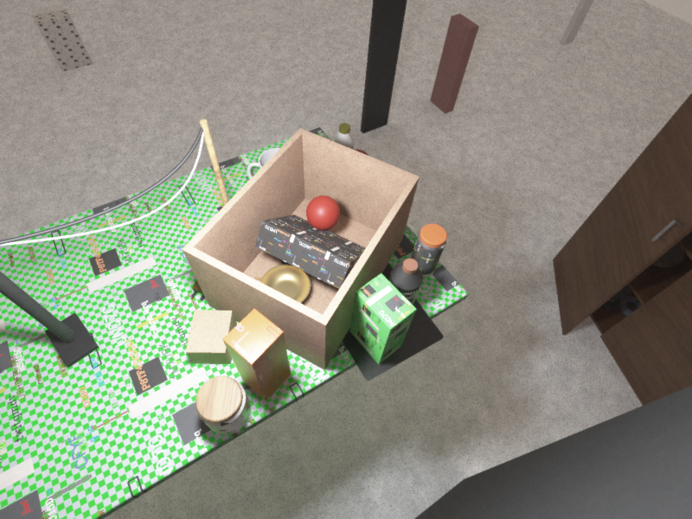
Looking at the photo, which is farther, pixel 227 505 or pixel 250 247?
pixel 227 505

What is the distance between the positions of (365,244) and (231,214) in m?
0.36

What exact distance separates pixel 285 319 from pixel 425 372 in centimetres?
119.8

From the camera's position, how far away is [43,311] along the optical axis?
751mm

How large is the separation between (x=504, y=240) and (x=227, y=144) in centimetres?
173.0

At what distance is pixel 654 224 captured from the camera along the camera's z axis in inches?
55.88

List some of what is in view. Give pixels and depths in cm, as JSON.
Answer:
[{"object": "box", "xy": [259, 354], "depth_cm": 64.7}, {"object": "bottle", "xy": [406, 278], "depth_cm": 84.6}, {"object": "jar", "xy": [223, 405], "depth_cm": 71.3}, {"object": "bowl", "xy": [288, 281], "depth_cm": 96.2}]

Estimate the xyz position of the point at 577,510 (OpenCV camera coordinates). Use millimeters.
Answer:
(258, 280, 457)

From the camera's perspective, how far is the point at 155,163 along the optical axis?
2.42 meters

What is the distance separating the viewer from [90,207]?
2205 millimetres

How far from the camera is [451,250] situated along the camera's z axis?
85.26 inches

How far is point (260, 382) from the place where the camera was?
72.1cm

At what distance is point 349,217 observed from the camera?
1081mm

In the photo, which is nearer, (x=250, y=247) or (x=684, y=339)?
(x=250, y=247)

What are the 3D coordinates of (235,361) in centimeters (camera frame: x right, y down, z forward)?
(-19.4, 17.9, 72.1)

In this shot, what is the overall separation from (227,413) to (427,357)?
1.27m

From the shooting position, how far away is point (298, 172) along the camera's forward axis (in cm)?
101.1

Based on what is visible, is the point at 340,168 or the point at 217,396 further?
the point at 340,168
